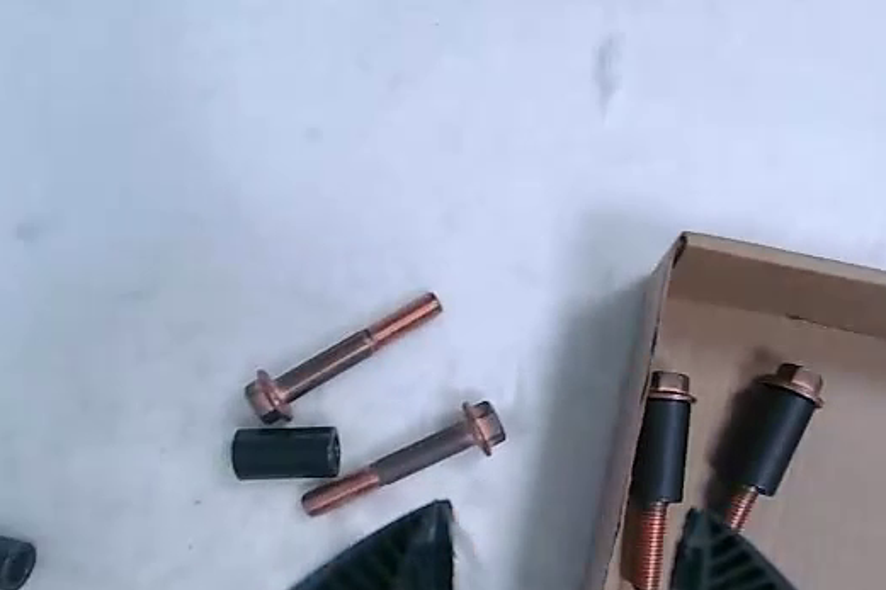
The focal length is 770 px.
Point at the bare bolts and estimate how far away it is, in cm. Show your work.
Pixel: (347, 356)
Endpoints: (253, 410), (398, 308)
Apparent span = √((398 − 253)² + (410 − 308)²) = 177 px
Physical span ≈ 5.8 cm
Depth = focal length × physical span / apparent span = 770 × 5.8 / 177 = 25.2 cm
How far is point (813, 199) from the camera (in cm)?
26.8
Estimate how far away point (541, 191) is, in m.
0.270
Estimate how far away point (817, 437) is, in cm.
26.1
